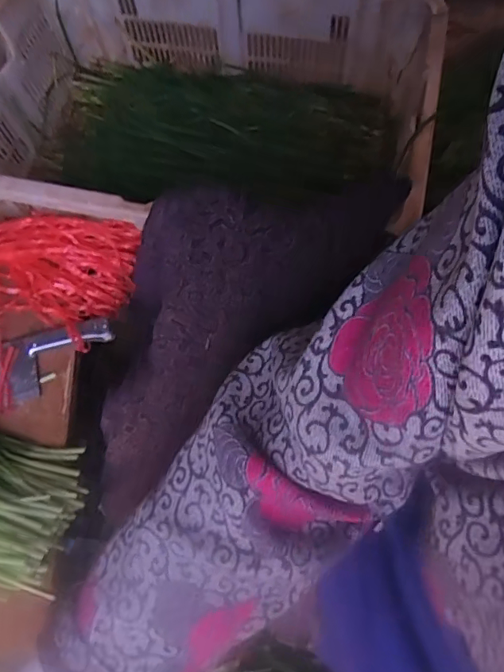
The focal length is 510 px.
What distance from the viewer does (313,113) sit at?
0.866 meters

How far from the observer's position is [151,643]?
28.7 cm

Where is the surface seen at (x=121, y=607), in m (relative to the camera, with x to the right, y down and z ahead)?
(-0.072, 0.150, 0.285)

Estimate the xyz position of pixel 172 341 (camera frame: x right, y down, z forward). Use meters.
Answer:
(-0.061, 0.004, 0.390)

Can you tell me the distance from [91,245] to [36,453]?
272 millimetres

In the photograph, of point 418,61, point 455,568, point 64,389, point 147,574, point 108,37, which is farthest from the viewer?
point 108,37

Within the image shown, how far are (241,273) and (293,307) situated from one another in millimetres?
51

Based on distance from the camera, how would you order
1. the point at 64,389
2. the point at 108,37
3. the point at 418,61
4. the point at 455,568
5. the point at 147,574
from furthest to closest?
the point at 108,37
the point at 418,61
the point at 64,389
the point at 147,574
the point at 455,568

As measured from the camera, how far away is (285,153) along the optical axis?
0.853m

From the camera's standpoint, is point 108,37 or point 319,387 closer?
point 319,387

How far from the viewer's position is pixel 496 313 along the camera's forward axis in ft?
0.504

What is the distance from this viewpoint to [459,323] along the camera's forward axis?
177 millimetres

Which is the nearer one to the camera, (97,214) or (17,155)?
(97,214)

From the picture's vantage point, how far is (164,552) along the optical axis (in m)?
0.282

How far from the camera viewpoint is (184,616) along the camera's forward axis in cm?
28.7

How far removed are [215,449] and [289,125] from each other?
2.403 feet

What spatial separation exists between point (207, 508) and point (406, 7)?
817mm

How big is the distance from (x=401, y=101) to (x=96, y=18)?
0.580 metres

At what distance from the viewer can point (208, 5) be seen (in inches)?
34.14

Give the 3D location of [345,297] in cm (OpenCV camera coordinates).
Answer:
(4.6, -1.9, 25.0)

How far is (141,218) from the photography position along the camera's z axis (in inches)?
24.60

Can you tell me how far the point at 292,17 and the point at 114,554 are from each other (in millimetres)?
870

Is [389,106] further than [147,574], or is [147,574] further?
[389,106]
